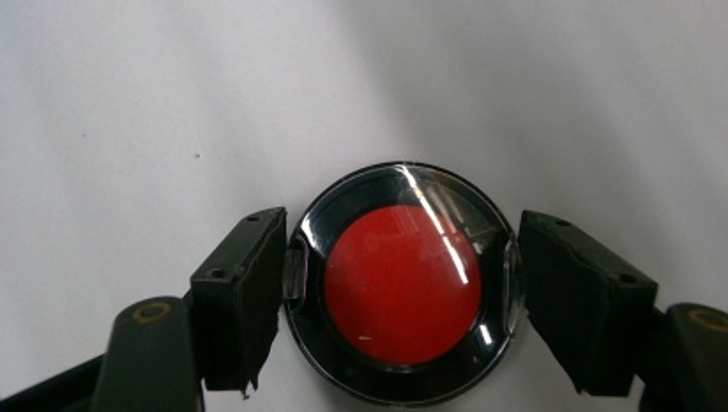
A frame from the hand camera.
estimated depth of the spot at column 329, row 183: 111 millimeters
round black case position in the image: column 401, row 285
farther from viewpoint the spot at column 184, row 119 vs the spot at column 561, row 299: The spot at column 184, row 119
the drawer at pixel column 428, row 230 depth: Not visible
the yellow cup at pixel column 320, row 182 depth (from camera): Not in frame
